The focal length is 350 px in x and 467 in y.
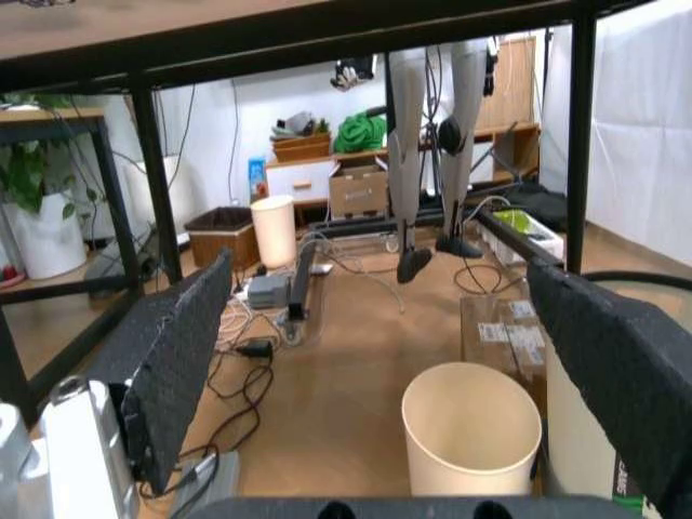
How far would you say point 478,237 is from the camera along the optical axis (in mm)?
2039

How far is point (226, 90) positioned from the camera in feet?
8.422

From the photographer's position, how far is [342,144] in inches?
92.91

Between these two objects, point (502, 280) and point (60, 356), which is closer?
point (60, 356)

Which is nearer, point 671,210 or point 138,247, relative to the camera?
point 671,210

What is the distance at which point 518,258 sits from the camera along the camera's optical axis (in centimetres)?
165.8

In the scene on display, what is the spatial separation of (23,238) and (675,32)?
11.659 ft

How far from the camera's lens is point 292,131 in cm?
235.2

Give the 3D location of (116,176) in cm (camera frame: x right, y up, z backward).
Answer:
(-110.8, 31.3, -169.4)

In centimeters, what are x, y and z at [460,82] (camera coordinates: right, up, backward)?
(38.7, 44.8, -116.1)

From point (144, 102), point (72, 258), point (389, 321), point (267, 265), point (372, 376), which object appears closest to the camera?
point (144, 102)

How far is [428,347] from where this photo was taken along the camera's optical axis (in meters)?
1.270

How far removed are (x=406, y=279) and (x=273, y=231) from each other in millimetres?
936

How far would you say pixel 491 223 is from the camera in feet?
5.930

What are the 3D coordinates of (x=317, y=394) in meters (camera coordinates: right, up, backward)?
(-0.085, -0.319, -1.134)

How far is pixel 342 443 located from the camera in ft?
3.145

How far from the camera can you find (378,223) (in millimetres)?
2003

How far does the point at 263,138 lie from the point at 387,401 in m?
2.018

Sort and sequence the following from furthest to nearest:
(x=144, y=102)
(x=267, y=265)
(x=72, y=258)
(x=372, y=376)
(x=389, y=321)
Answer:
(x=72, y=258), (x=267, y=265), (x=389, y=321), (x=372, y=376), (x=144, y=102)

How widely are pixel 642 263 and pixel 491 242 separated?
0.634 metres

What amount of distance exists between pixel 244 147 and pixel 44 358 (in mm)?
1604

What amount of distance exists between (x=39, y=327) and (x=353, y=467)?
5.997ft

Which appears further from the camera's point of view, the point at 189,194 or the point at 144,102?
the point at 189,194
